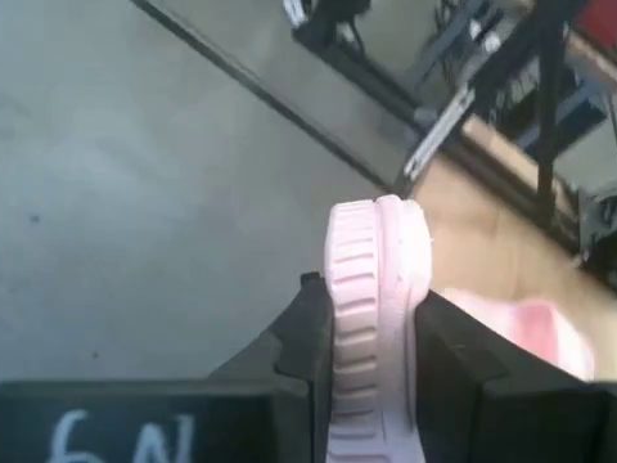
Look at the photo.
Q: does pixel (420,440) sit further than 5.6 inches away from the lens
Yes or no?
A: no
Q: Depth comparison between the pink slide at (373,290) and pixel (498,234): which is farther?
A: pixel (498,234)
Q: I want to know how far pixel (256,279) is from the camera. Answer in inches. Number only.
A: 53.5
